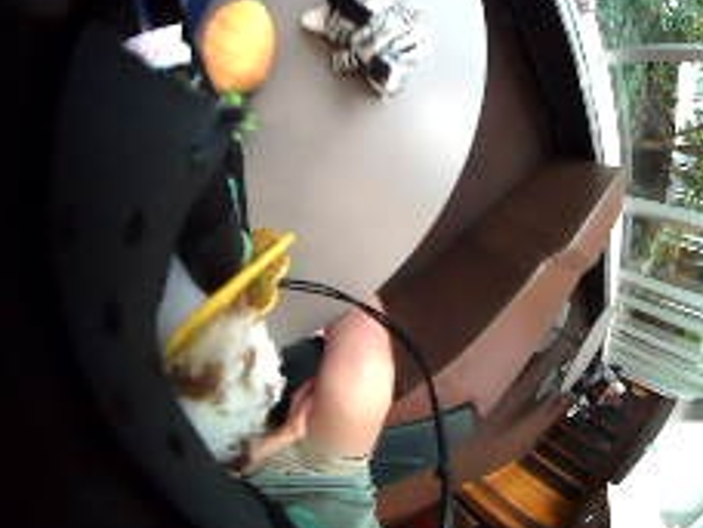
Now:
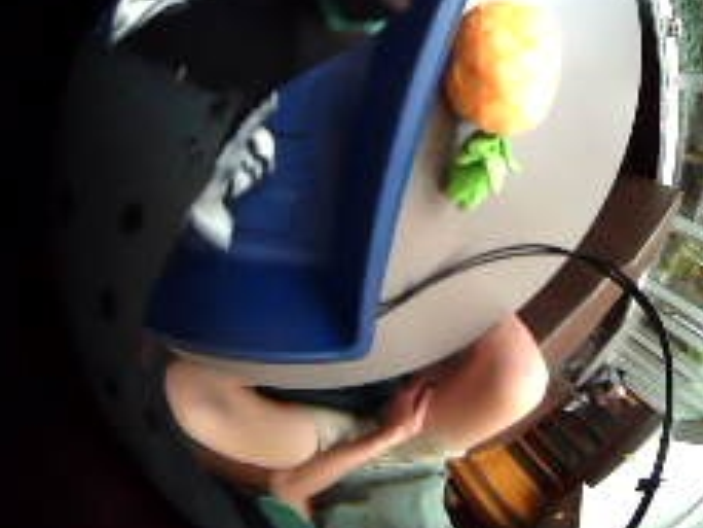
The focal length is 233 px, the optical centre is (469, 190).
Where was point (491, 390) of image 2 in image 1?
[320, 367]
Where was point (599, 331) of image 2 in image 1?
[583, 325]
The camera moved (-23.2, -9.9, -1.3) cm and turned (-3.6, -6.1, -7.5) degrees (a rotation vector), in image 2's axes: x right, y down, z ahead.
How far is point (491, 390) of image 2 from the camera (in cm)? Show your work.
Same point in image 1: (320, 367)
Lens distortion: too large to triangulate
Depth ≈ 27.1 cm
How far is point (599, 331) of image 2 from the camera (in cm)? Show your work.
Same point in image 1: (583, 325)
Lens distortion: too large to triangulate
Depth ≈ 268.2 cm
